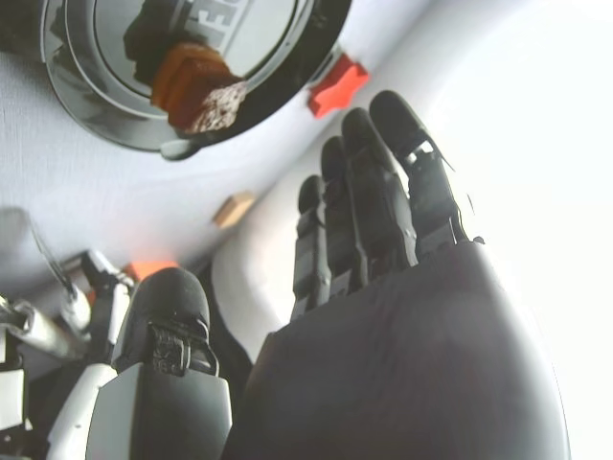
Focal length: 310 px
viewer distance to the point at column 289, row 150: 36 cm
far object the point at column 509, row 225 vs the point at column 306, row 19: The point at column 509, row 225
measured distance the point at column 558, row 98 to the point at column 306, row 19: 23 cm
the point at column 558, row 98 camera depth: 28 cm
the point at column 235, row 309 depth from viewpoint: 58 cm
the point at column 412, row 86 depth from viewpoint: 31 cm
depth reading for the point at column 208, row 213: 39 cm
